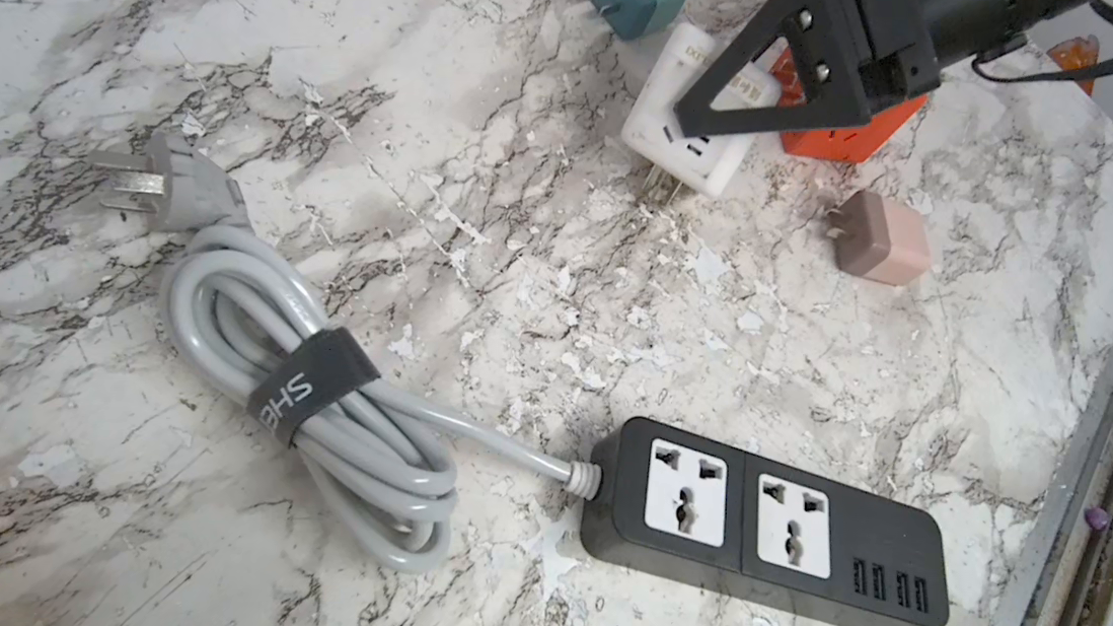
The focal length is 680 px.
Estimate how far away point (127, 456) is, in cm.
23.5
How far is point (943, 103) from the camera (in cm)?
51.3
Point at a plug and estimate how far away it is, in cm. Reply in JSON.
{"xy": [169, 184], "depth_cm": 25.0}
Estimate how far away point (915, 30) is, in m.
0.27
